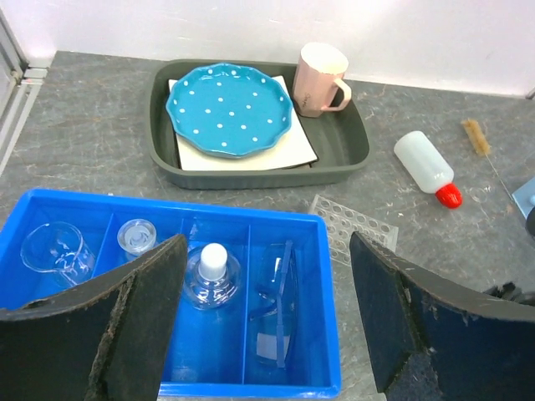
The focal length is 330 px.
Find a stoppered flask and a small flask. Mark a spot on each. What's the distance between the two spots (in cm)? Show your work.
Stoppered flask: at (211, 272), depth ~ 34.0 cm
Small flask: at (136, 236), depth ~ 34.3 cm
Gap across the image ~ 8.8 cm
Depth gap = 34.3 - 34.0 = 0.3 cm
Distance = sqrt(gap across the image**2 + depth gap**2) = sqrt(8.8**2 + 0.3**2) = 8.8 cm
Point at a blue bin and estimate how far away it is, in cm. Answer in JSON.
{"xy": [168, 203], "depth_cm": 37.9}
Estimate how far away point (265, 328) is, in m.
0.400
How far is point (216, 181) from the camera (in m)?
0.470
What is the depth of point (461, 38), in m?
0.696
